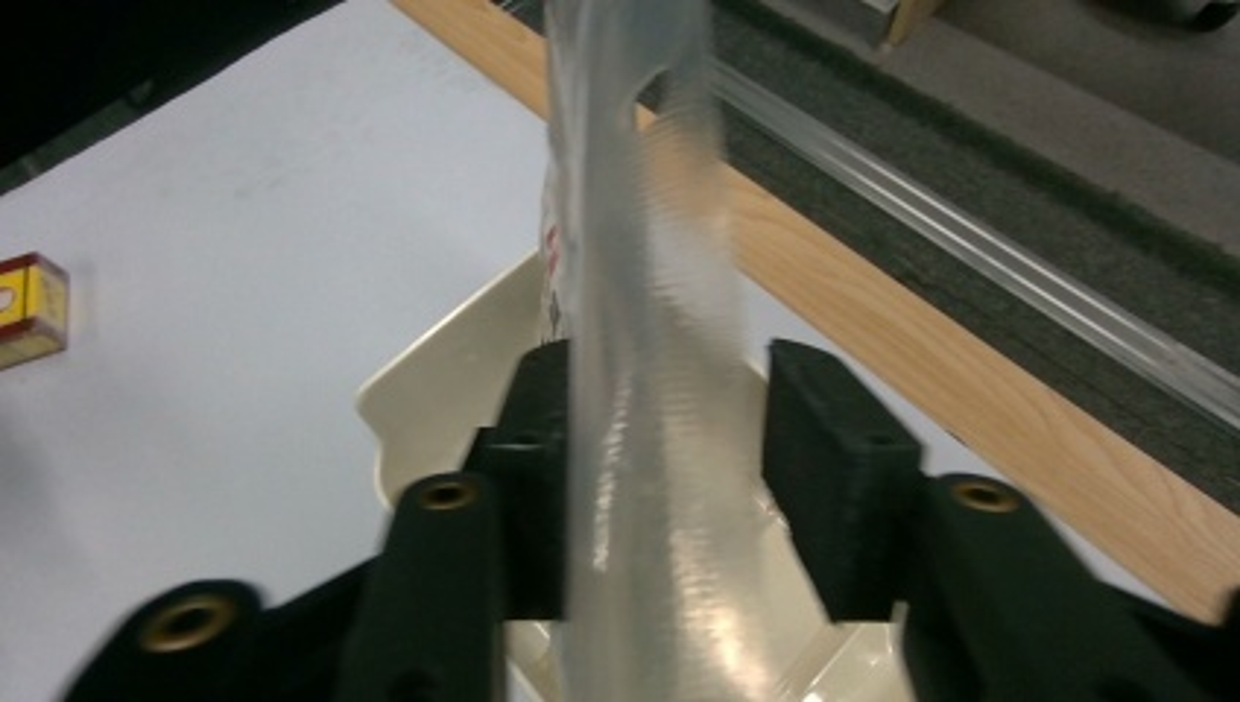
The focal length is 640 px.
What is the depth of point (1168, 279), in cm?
101.9
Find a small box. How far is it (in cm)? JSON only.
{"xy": [33, 276], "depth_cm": 36.9}
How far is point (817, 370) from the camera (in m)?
0.092
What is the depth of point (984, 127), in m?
1.189
